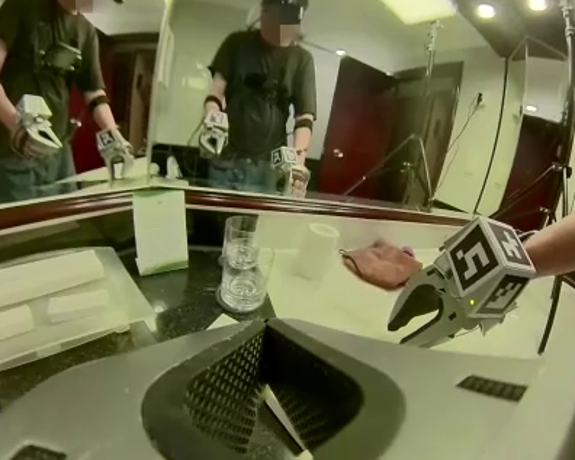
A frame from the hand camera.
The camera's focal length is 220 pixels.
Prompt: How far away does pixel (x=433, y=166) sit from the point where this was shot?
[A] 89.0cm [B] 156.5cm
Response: B

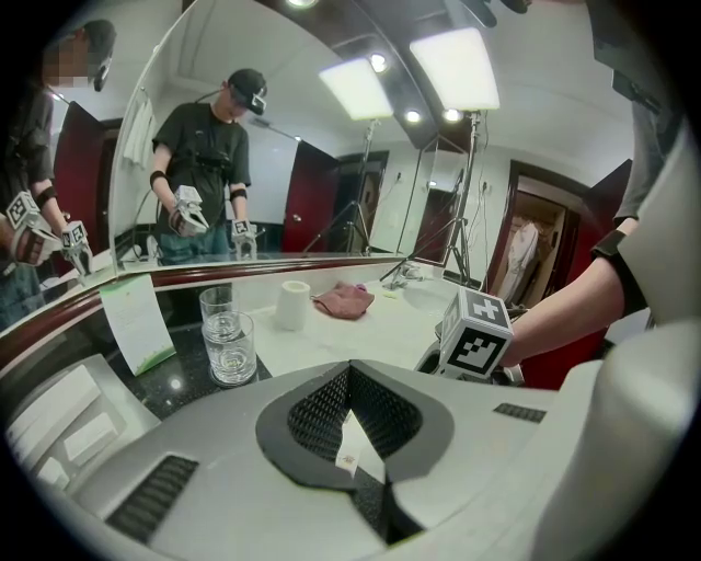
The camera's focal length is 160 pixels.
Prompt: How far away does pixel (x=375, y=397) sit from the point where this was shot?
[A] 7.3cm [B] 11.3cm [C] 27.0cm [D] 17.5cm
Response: A

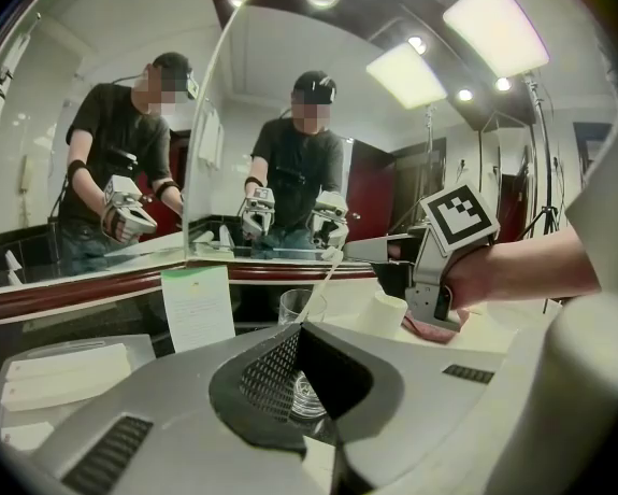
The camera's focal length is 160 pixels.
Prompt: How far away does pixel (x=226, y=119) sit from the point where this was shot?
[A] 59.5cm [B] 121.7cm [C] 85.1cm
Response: B

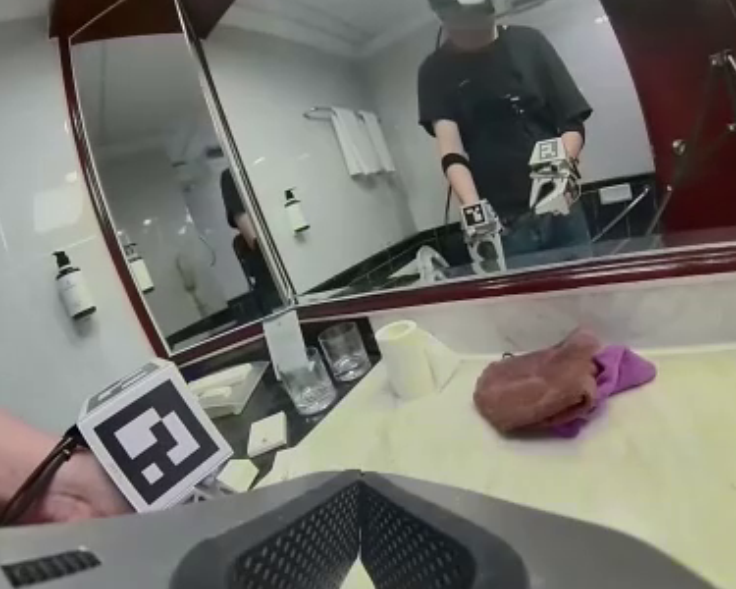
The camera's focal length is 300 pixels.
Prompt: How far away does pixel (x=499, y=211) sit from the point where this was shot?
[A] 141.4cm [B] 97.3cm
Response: B

